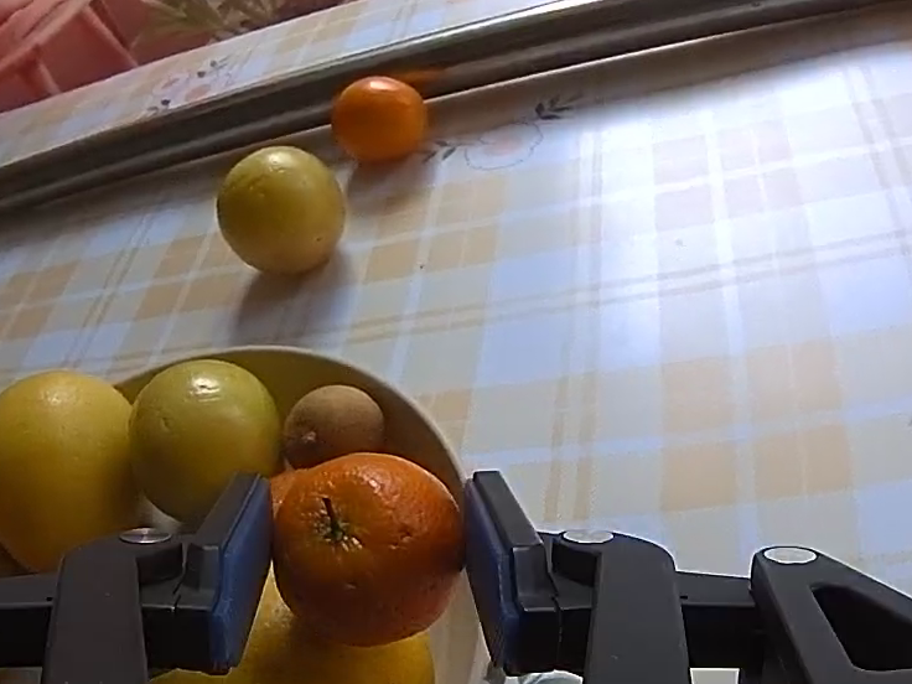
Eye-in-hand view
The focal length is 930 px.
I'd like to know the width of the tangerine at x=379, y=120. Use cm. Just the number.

3.9

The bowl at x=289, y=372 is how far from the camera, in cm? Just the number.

27.2

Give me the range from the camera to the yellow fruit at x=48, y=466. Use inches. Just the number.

9.7

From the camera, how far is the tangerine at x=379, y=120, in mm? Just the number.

363

